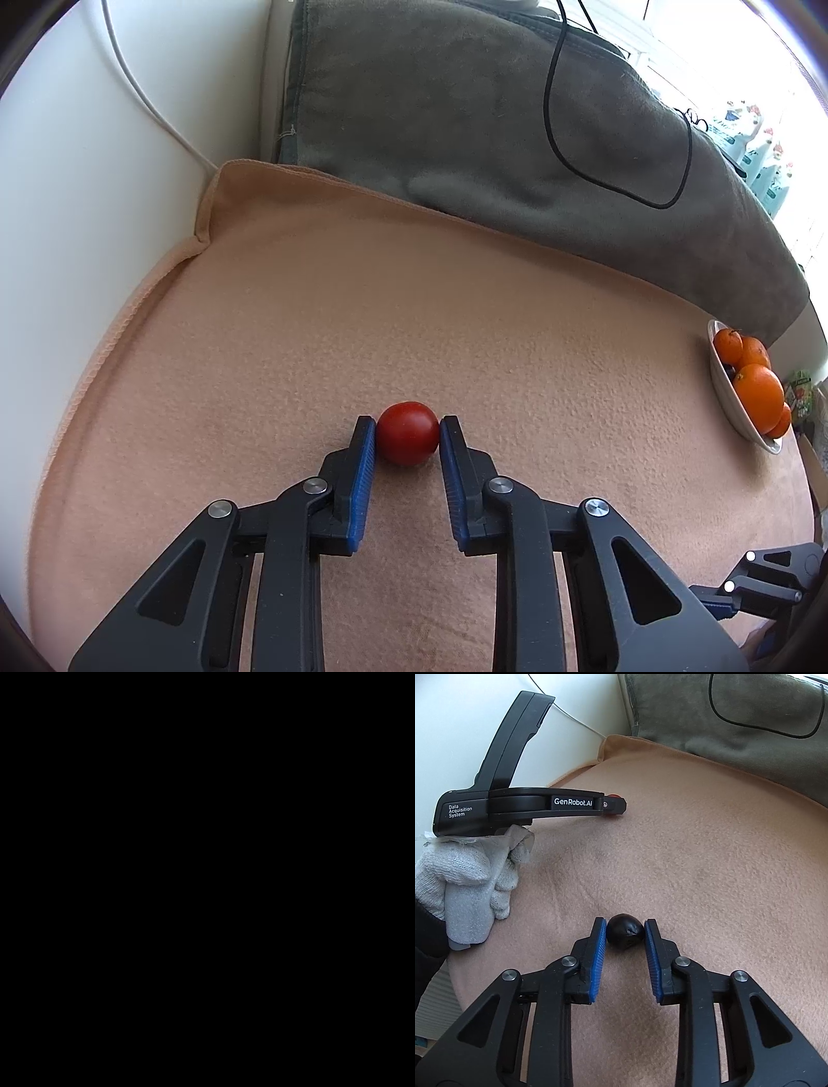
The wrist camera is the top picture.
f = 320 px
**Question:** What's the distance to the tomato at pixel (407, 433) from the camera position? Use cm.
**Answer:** Approx. 11.4cm

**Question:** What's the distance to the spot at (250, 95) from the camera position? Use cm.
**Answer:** Approx. 16.8cm

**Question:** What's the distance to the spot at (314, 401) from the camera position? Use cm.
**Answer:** Approx. 13.2cm

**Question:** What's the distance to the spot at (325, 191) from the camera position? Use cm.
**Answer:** Approx. 20.8cm

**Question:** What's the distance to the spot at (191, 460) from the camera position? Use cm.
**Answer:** Approx. 10.0cm

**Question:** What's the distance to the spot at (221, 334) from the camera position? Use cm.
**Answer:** Approx. 14.0cm

